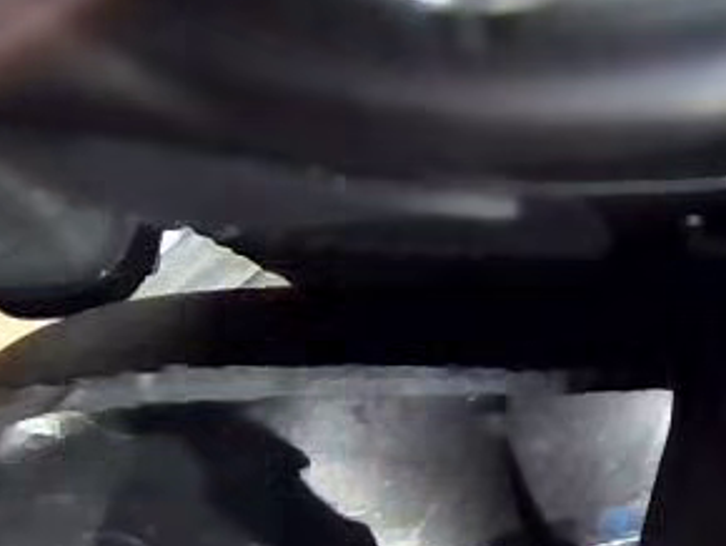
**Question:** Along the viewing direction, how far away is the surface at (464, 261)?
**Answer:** 3.7 in.

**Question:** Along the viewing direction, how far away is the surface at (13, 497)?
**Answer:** 5.4 in.

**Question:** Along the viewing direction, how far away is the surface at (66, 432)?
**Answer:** 5.3 in.

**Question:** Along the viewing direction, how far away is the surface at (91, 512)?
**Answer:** 5.7 in.

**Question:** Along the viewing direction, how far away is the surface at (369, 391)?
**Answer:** 3.8 in.

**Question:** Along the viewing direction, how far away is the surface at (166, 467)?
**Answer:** 5.6 in.

